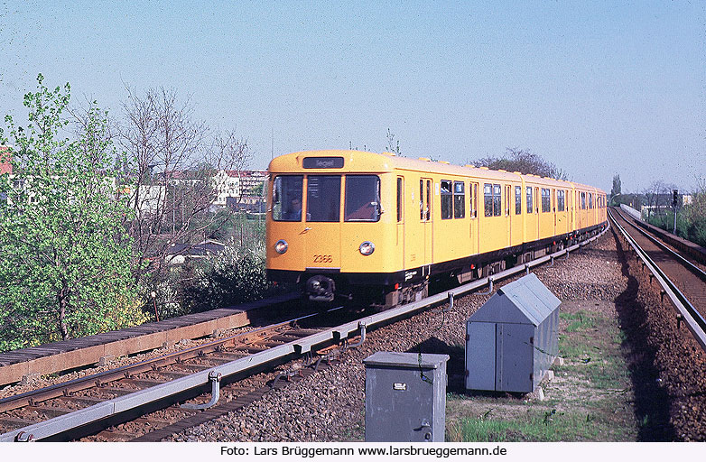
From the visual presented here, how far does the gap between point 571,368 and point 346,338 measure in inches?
140

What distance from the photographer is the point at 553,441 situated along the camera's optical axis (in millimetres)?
6539

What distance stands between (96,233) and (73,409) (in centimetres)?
840

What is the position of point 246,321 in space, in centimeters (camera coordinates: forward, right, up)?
(1331, -188, -161)

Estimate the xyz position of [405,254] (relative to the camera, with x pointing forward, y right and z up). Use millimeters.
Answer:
(12758, 896, -406)

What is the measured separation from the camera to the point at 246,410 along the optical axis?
7.53 meters

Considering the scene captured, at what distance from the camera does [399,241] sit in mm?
12484

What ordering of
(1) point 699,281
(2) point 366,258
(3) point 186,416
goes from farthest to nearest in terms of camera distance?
1. (1) point 699,281
2. (2) point 366,258
3. (3) point 186,416

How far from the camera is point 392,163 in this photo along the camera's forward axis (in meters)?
12.2

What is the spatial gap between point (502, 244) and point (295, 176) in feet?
29.6

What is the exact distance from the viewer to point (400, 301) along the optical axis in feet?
44.1

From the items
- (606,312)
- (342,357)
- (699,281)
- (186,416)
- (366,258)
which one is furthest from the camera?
(699,281)

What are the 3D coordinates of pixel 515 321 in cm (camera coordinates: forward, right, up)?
(837, 181, -101)

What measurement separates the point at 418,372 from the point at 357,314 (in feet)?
26.6

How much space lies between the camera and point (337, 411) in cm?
769

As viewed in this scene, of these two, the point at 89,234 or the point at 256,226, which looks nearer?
the point at 89,234

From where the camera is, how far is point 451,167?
15398mm

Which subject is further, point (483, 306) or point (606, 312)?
point (606, 312)

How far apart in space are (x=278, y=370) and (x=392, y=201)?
373 cm

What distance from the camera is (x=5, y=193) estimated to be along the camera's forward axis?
15.2 metres

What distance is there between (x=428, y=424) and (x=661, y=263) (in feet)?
83.7

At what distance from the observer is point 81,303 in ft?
52.4

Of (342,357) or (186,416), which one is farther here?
(342,357)
